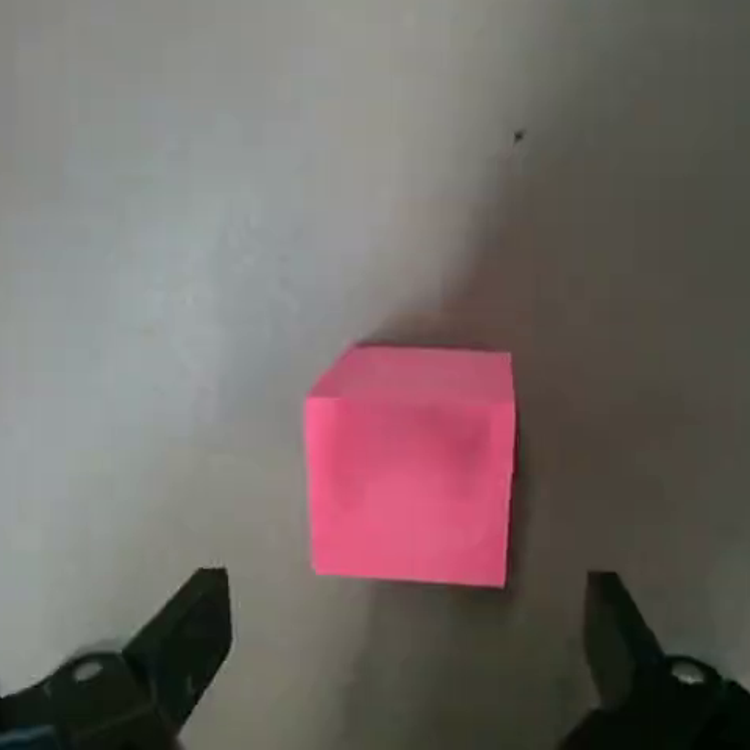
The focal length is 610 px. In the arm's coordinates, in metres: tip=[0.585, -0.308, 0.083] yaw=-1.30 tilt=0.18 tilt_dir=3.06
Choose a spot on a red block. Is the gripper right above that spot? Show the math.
Red block: at (411, 464)
Spot straight below the gripper: (421, 533)
Offset right in the picture ≈ -0.003 m
Offset up in the picture ≈ 0.023 m
Picture right, in the arm's axes = (cos(yaw), sin(yaw)) = (cos(-1.30), sin(-1.30)) = (0.267, -0.964)
Picture up, in the arm's axes = (-sin(yaw), cos(yaw)) = (0.964, 0.267)
Move = offset right × picture right + offset up × picture up = -0.003 × (0.267, -0.964) + 0.023 × (0.964, 0.267) = (0.021, 0.009) m
Target = tip + move = (0.585, -0.308) + (0.021, 0.009) = (0.606, -0.299) m
Length of the move = √(0.021² + 0.009²) = 0.023 m
Lined up (within 0.02 m)? 0.023 ≥ 0.02, so no
